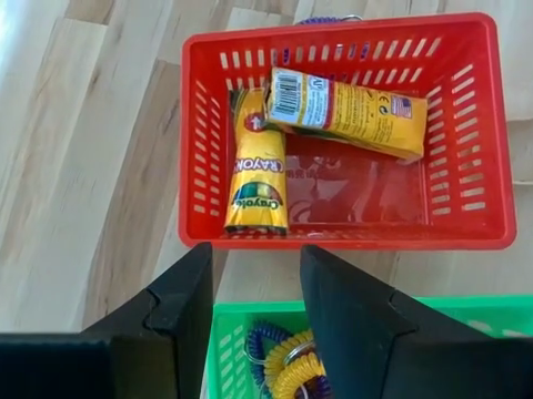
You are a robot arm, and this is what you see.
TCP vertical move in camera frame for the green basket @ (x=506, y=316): down
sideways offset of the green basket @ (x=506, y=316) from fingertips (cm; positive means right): 12.3
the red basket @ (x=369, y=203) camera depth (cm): 21.8
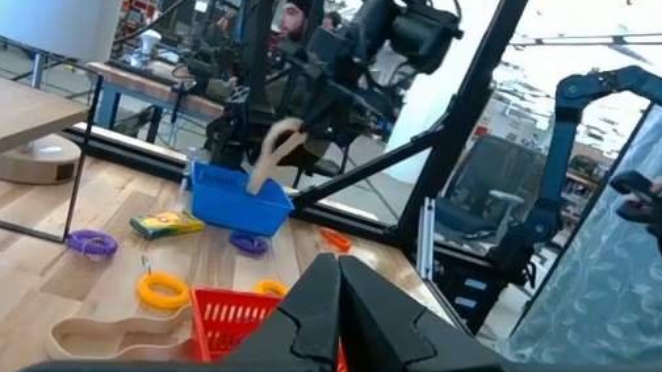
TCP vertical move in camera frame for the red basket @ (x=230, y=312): down
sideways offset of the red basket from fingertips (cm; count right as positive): -6.5
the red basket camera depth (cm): 35.5
